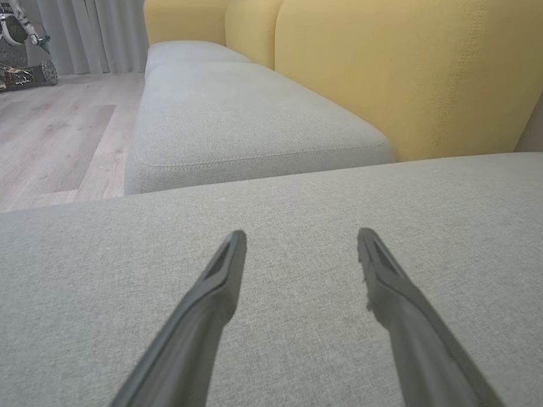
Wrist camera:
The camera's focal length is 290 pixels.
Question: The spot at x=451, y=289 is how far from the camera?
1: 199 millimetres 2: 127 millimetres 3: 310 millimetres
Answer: 1: 199 millimetres

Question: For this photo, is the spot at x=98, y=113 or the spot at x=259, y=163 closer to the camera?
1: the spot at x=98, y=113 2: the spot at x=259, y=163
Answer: 2: the spot at x=259, y=163

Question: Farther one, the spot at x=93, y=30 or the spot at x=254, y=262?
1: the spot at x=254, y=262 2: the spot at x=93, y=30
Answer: 2: the spot at x=93, y=30

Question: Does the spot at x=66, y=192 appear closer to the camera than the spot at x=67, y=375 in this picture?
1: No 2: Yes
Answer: 1: No

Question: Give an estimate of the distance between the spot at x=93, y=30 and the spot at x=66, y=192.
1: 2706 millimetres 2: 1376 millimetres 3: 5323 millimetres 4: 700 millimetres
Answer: 1: 2706 millimetres

